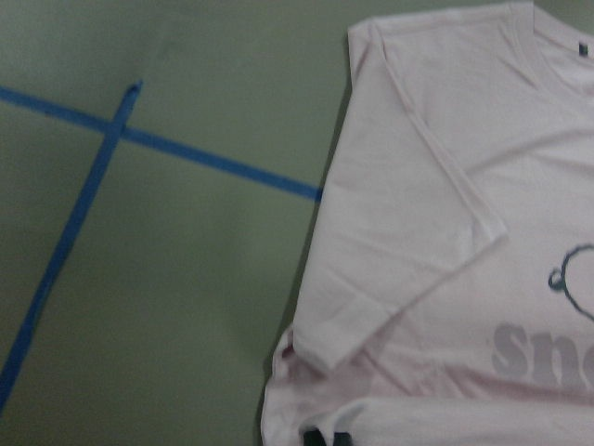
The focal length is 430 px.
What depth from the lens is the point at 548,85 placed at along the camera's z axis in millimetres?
378

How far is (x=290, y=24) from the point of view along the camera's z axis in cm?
37.4

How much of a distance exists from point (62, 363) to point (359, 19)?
357 millimetres

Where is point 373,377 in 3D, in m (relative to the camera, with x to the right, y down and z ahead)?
(0.053, 0.106, 0.302)

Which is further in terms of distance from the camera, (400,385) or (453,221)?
(453,221)

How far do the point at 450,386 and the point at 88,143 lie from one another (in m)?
0.318

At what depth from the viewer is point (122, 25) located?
35.3cm

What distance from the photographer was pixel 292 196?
1.073 ft

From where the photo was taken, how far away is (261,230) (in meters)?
0.317

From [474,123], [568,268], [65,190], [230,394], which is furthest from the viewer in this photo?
[474,123]

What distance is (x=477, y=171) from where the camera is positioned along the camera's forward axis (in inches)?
13.57

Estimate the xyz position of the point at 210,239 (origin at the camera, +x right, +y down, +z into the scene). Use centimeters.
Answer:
(-6.3, 1.0, 31.1)

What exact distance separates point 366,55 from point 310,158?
0.108 meters

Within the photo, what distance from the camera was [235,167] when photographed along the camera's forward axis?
327 mm

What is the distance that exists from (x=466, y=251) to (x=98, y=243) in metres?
0.263

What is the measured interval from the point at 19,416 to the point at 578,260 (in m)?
0.404

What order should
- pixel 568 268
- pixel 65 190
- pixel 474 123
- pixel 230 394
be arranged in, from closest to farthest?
pixel 230 394, pixel 65 190, pixel 568 268, pixel 474 123

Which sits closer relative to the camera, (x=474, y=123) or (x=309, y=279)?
(x=309, y=279)

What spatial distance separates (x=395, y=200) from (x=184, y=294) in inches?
6.65

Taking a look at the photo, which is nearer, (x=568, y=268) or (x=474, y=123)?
(x=568, y=268)

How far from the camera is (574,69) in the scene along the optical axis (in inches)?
15.19

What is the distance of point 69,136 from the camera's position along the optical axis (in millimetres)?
320

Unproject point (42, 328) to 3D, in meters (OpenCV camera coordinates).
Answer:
(-0.165, 0.067, 0.278)
